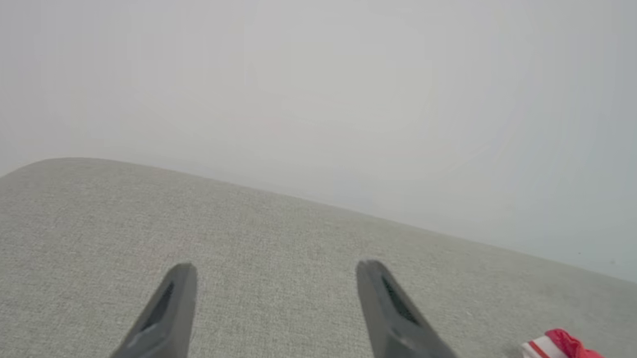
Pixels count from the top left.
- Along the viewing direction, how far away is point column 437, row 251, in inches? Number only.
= 16.6
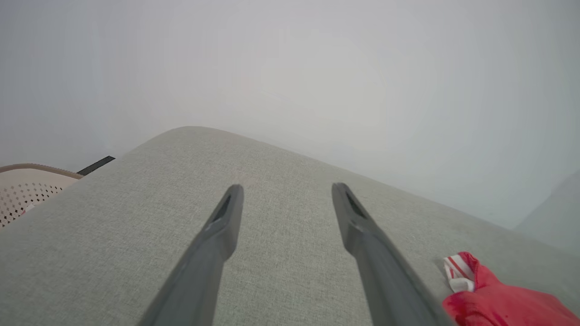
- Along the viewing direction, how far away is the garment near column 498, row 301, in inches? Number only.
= 7.7
